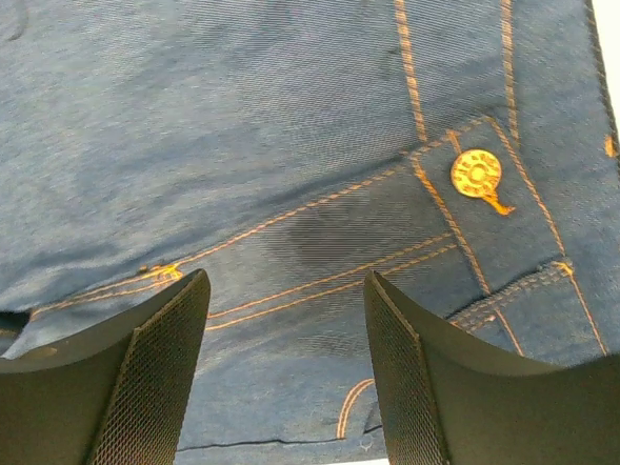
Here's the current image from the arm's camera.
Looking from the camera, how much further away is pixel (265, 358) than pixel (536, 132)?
Roughly 2.0 in
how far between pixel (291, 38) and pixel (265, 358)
Roughly 6.3 in
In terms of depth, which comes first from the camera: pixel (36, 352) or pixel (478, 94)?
Pixel (36, 352)
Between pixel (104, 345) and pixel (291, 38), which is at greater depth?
Pixel (291, 38)
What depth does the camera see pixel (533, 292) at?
Roughly 8.1 in
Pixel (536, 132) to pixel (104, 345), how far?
Roughly 7.0 in
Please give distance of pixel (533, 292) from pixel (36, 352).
Roughly 8.2 in
